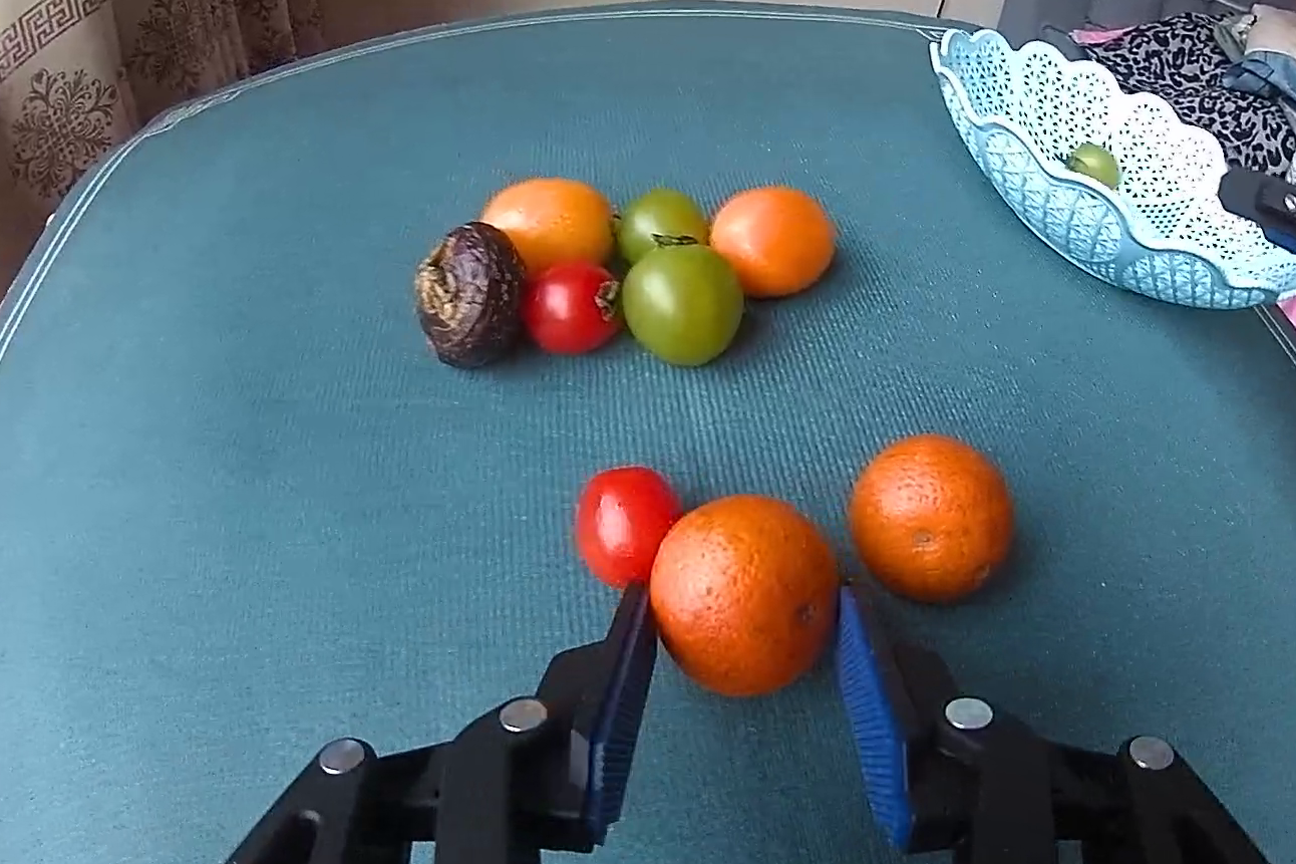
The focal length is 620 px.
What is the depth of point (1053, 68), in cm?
28.5
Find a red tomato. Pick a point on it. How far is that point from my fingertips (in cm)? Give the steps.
Where the fingertips would meet: pixel (739, 609), depth ≈ 13.1 cm
Red tomato: pixel (627, 509), depth ≈ 12.7 cm
Forward = object depth - fingertip depth = 12.7 - 13.1 = -0.4 cm
Right of the fingertips ≈ -2.3 cm
Down from the fingertips ≈ -2.2 cm
Total distance = √(forward² + right² + down²) = √((-0.4)² + (-2.3)² + (-2.2)²) = 3.2 cm
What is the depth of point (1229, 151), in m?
0.857
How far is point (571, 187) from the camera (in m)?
0.178
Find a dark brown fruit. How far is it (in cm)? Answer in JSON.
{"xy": [471, 283], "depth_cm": 15.0}
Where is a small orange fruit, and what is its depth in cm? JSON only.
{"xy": [744, 582], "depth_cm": 10.4}
